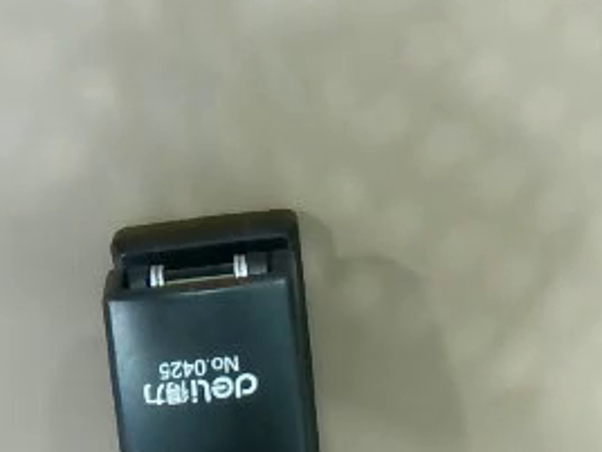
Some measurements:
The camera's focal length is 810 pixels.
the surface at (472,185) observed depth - 147 millimeters
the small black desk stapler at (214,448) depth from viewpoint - 113 millimeters
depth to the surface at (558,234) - 151 millimeters
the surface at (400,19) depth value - 137 millimeters
